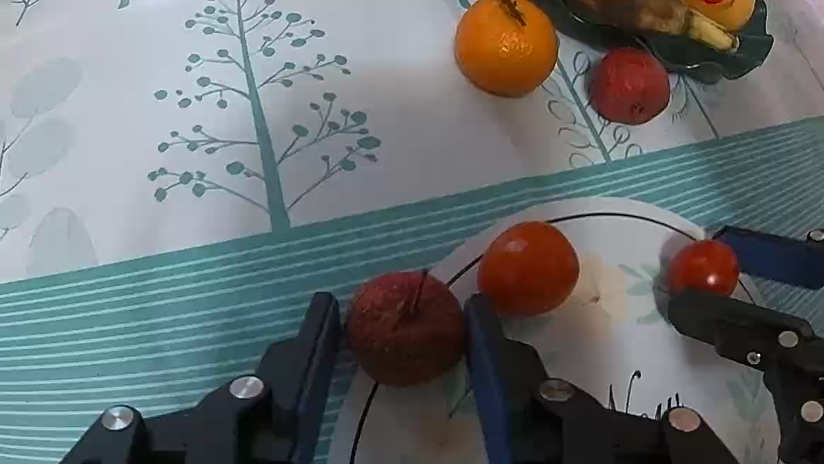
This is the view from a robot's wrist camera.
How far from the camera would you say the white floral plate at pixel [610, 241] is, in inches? Maybe 5.8 in.
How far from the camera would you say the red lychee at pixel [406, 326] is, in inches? Maybe 4.1 in.
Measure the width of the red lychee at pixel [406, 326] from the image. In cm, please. 3.1 cm
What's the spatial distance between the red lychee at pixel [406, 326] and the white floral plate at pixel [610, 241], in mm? About 90 mm, straight-line.
